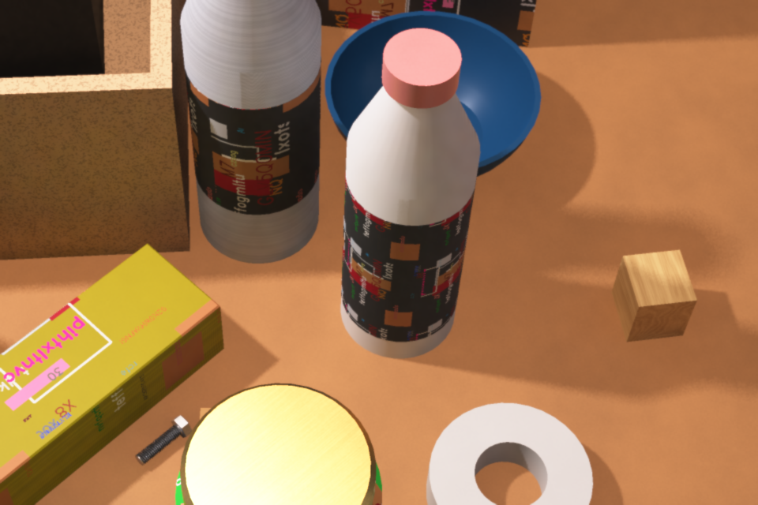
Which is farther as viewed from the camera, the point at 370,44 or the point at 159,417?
the point at 370,44

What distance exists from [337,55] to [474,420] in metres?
0.211

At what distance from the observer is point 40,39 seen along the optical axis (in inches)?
28.71

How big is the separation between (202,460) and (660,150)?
36.8 centimetres

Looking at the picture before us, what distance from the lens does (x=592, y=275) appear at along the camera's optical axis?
0.708 meters

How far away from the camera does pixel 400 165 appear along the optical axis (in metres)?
0.567

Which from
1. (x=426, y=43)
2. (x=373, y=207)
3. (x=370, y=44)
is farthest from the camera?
(x=370, y=44)

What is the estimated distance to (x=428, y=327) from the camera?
658 mm

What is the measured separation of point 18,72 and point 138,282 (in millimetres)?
166

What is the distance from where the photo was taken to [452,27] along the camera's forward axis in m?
0.757

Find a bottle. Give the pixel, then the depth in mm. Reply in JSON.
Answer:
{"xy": [408, 200], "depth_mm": 575}

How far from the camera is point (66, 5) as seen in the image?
2.338 feet

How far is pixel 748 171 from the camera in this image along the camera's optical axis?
75.1cm

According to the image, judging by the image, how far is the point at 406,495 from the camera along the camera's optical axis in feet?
2.081

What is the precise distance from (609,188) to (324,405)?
0.294 metres

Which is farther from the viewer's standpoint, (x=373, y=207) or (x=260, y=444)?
(x=373, y=207)

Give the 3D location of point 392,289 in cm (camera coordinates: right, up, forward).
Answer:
(0.6, -1.6, 62.8)

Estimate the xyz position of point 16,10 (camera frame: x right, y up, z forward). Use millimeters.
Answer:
(-180, 121, 711)
